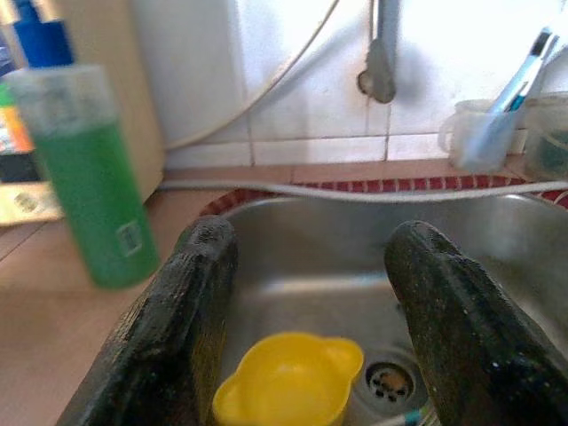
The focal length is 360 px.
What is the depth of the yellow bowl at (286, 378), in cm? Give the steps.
Physical size ≈ 11.7 cm
Endpoints: (227, 378), (356, 378)
Apparent size = 356 - 227 = 129 px
Distance from the camera = focal length × physical size / apparent size = 360 × 11.7 / 129 = 32.7 cm
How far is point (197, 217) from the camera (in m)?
0.395
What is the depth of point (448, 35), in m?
0.429
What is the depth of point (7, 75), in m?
0.226
